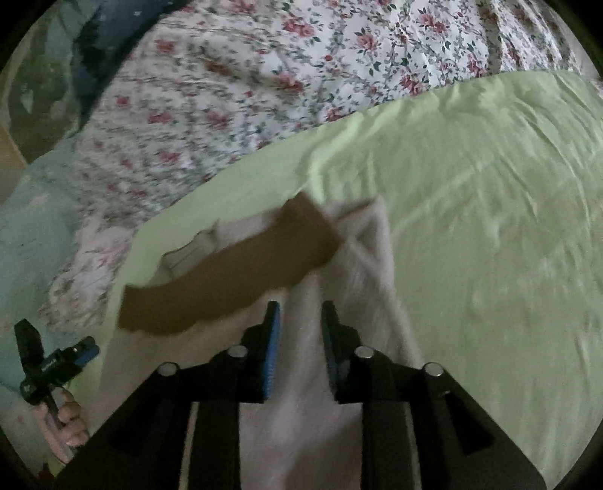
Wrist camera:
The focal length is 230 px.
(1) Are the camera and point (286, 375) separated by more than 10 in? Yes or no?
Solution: no
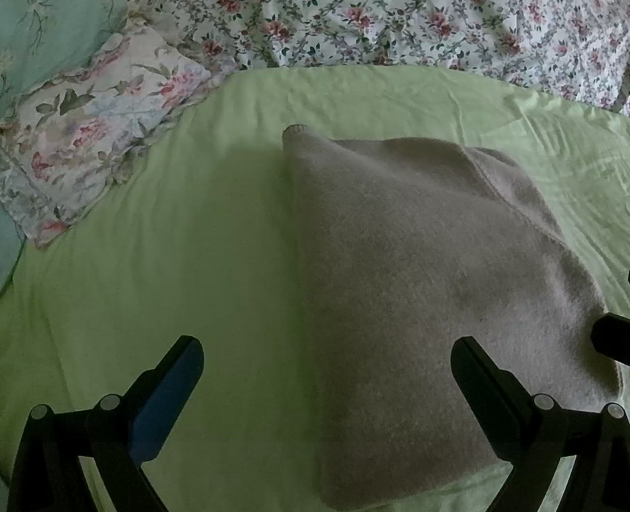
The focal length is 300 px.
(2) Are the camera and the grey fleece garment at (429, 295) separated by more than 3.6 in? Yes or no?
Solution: yes
